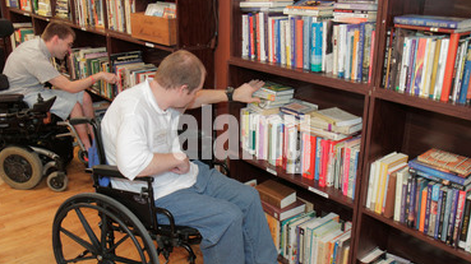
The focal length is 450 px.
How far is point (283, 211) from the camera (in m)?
2.453
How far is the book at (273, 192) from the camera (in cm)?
249.0
